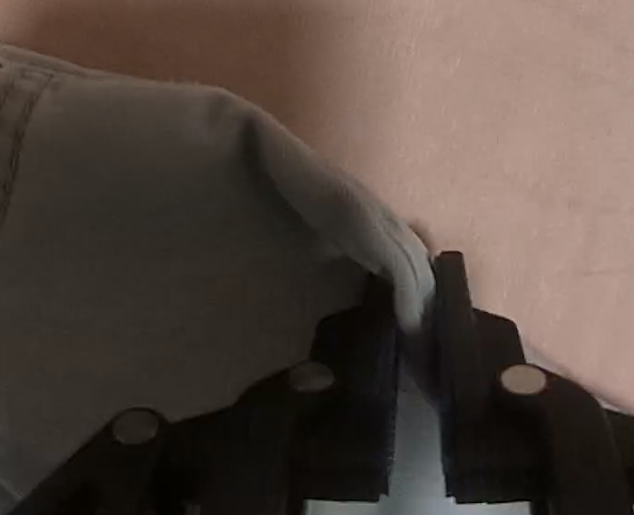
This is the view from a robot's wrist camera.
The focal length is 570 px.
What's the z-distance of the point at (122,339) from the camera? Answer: ~5.0 inches
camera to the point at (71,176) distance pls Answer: ~4.6 inches
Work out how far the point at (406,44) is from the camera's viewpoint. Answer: ~5.1 inches
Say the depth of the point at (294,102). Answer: ~4.9 inches
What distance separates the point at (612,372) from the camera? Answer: ~6.1 inches
